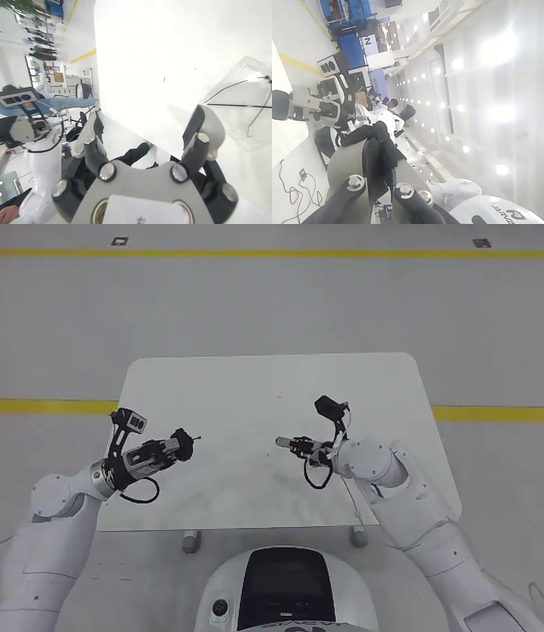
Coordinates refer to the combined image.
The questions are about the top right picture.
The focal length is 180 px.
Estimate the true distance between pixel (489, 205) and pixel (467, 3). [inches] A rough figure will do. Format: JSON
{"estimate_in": 247}
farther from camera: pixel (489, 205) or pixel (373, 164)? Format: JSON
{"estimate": "pixel (489, 205)"}
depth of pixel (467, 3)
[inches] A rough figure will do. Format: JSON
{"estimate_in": 227}
